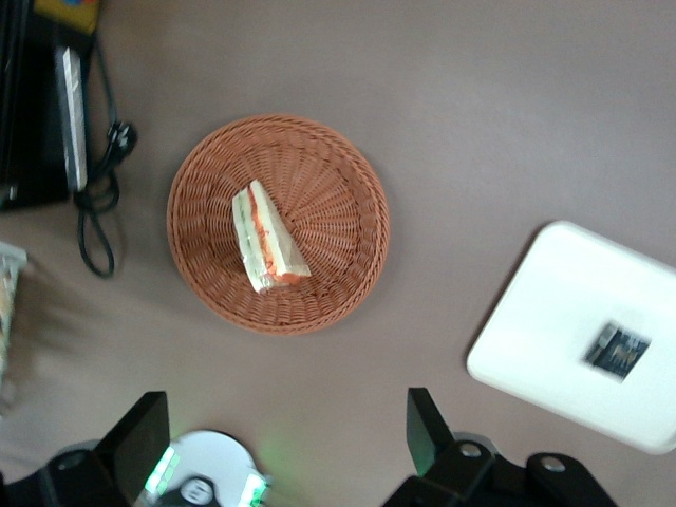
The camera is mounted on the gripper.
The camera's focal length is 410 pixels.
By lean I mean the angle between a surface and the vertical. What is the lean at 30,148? Roughly 1 degree
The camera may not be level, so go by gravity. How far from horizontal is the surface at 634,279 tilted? Roughly 0 degrees
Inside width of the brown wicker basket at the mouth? Roughly 28 cm
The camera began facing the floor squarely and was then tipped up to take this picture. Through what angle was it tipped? Roughly 15 degrees
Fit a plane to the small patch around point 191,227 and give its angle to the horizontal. Roughly 58 degrees
